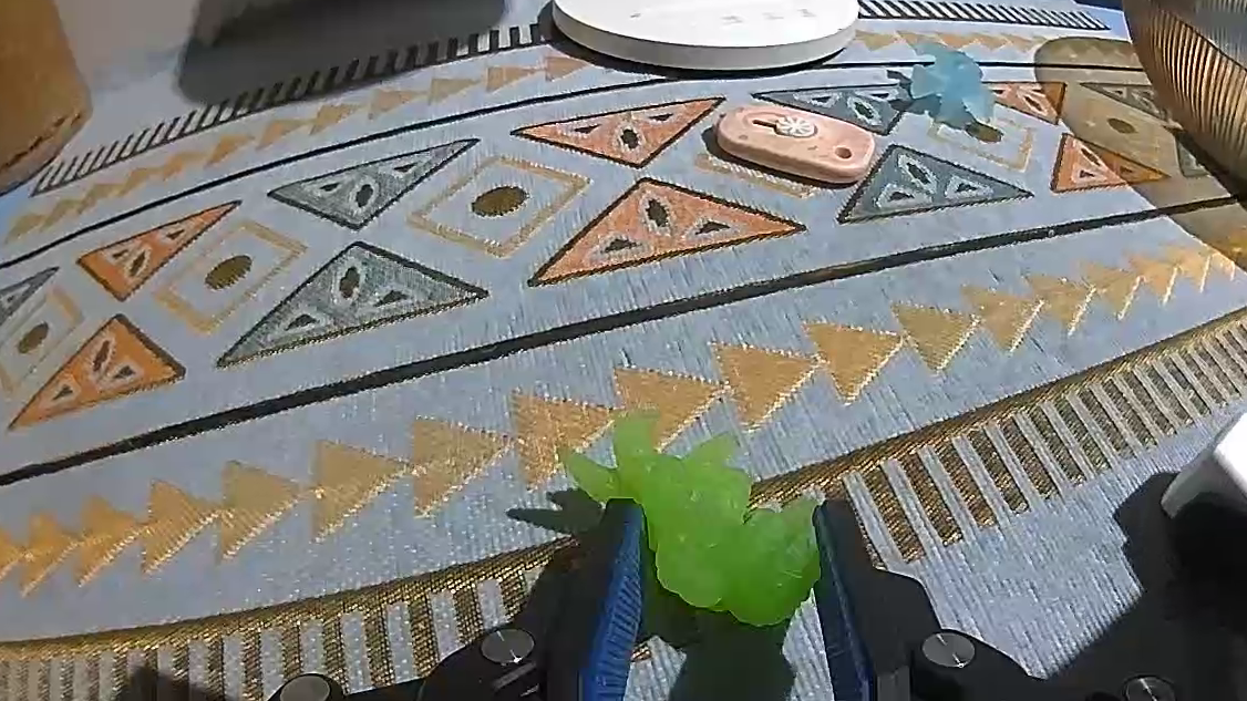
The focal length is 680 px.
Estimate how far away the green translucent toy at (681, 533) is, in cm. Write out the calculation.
Physical size ~ 2.5 cm
Endpoints: (652, 572), (736, 464)
Size in pixels = sqrt((736 - 652)**2 + (572 - 464)**2) = 137 px
Distance from the camera = focal length * physical size / size in pixels = 680 * 2.5 / 137 = 12.4 cm
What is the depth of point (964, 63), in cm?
26.6
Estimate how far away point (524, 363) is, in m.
0.170
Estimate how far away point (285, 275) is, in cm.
18.6
